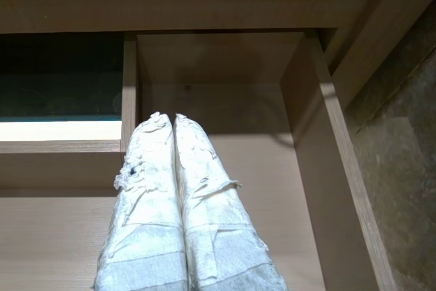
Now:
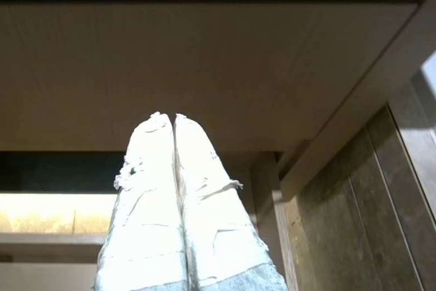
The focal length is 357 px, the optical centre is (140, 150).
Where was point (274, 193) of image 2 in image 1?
[323, 86]
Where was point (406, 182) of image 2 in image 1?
out of view
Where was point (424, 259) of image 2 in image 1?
out of view
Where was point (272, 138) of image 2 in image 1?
out of view
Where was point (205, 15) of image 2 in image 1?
out of view
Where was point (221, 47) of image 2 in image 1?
out of view
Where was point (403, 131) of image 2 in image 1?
out of view
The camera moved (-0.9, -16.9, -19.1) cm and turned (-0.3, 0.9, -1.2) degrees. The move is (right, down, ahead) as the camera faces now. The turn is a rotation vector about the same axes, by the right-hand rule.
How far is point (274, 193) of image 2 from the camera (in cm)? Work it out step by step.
In image 1: (323, 86)
Lens distortion: small
With the camera's turn undone = (323, 86) rotated by (0.3, -0.9, 1.2) degrees = (317, 88)
Disparity in y = 88 - 193 = -105 px
Pixels from centre = 88 - 150 = -62 px
Depth = (focal length * move down - pixels from centre * move ahead) / disparity = (357 * (-16.9) - (-62) * (-19.1)) / (-105) = (-6033.3 - 1184.2) / (-105) = -7217.5 / (-105) = 68.7 cm
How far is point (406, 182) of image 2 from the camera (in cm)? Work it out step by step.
In image 1: out of view, so can't triangulate
Depth by eye ~ 50.1 cm
